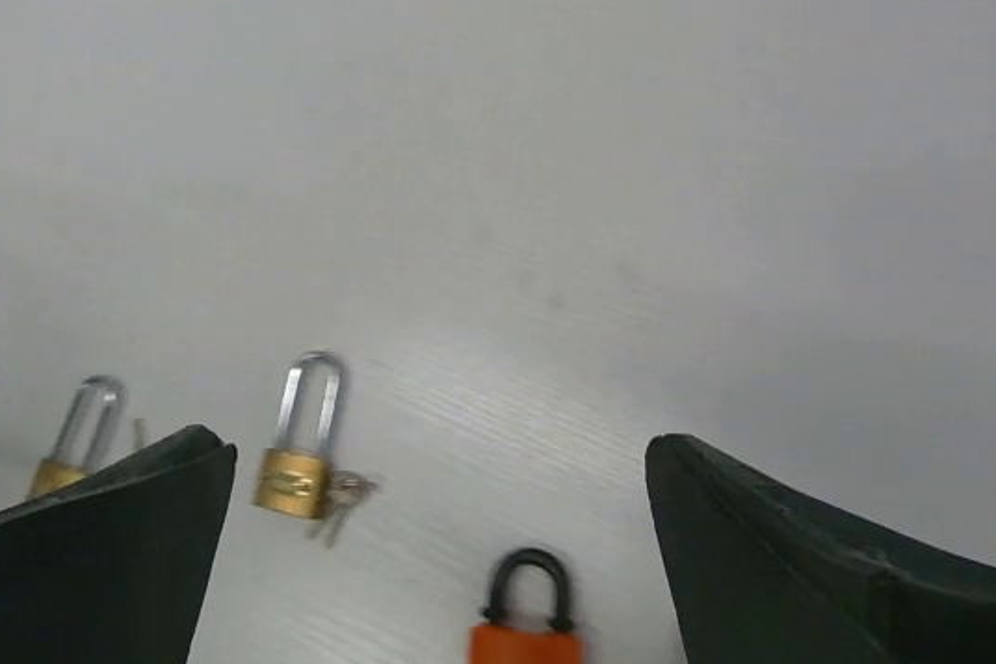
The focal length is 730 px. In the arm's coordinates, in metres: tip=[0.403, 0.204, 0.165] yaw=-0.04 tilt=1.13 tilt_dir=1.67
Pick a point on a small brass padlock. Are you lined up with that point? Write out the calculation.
Small brass padlock: pixel (58, 469)
Where the gripper would land if lowered vertically: (549, 487)
Error right in the image ≈ -0.244 m
Error up in the image ≈ 0.011 m
Image right, in the arm's axes = (cos(yaw), sin(yaw)) = (cos(-0.04), sin(-0.04)) = (0.999, -0.040)
Image up, in the arm's axes = (-sin(yaw), cos(yaw)) = (0.040, 0.999)
Move = error right × image right + error up × image up = -0.244 × (0.999, -0.040) + 0.011 × (0.040, 0.999) = (-0.243, 0.021) m
Goal = tip + move = (0.403, 0.204) + (-0.243, 0.021) = (0.160, 0.225) m
Distance to move = √((-0.243)² + 0.021²) = 0.244 m
Lined up (within 0.02 m)? 0.244 ≥ 0.02, so no
